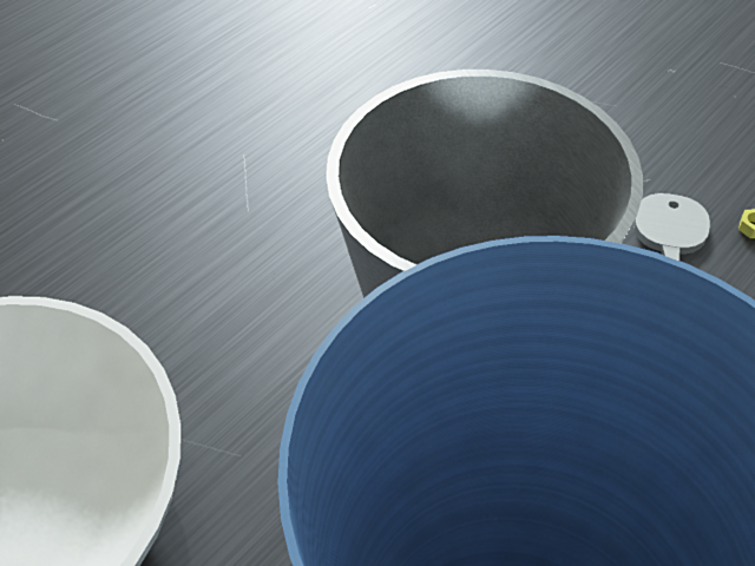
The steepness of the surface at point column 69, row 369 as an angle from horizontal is 48°.
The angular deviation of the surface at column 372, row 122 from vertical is 10°.
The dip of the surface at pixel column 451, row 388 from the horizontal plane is 85°.
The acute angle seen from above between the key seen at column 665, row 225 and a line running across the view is 75°.
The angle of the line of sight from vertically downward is 39°.
